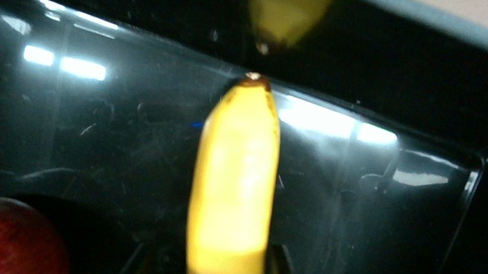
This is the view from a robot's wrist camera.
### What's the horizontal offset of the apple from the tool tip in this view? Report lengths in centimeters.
Something like 7.1 centimeters to the left.

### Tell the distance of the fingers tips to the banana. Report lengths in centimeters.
My estimate: 5.6 centimeters.

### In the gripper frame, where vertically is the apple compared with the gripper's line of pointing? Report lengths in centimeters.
A correction of 2.8 centimeters up.

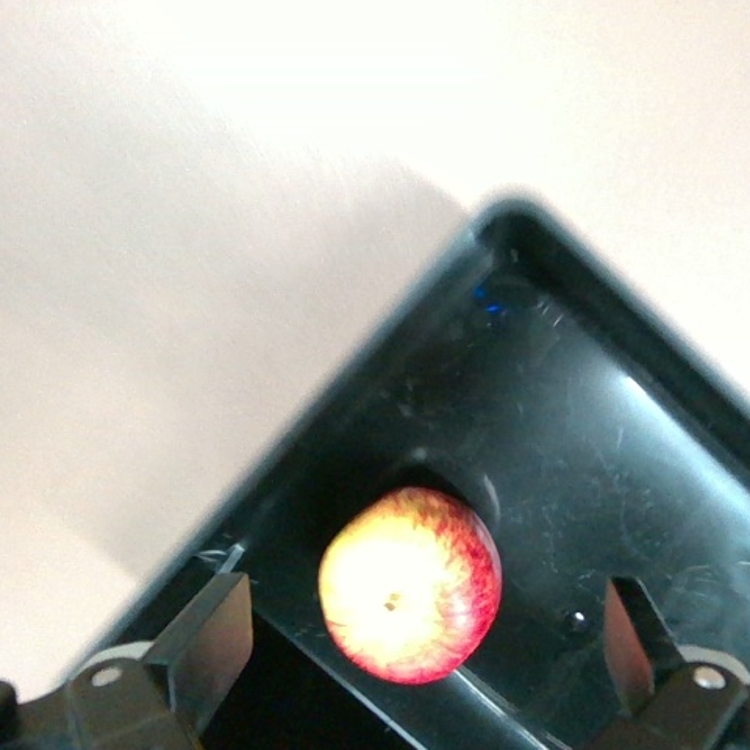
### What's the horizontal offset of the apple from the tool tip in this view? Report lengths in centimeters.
Something like 1.1 centimeters to the left.

